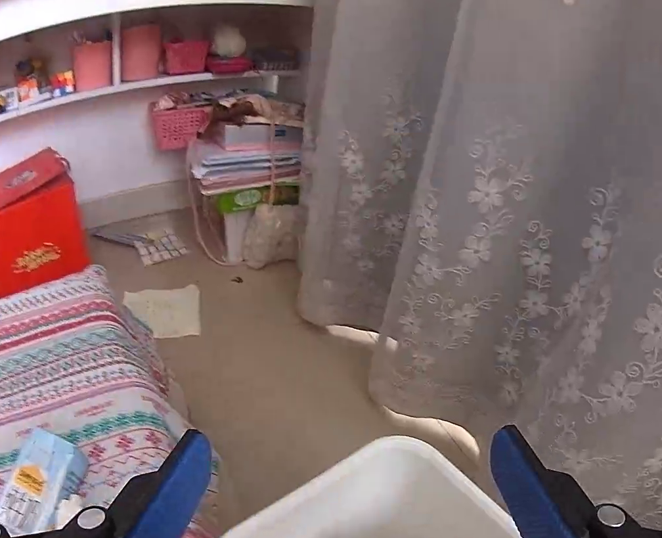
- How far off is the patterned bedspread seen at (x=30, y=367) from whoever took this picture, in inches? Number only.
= 13.4
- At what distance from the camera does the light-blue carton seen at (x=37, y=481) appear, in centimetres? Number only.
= 22.0
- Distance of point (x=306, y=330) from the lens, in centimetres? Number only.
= 82.2
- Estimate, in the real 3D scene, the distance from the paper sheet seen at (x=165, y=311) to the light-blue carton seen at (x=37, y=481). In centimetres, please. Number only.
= 63.3
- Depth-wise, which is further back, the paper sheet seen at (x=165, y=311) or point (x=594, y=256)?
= paper sheet seen at (x=165, y=311)
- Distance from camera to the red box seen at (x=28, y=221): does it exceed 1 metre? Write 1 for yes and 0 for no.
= 0
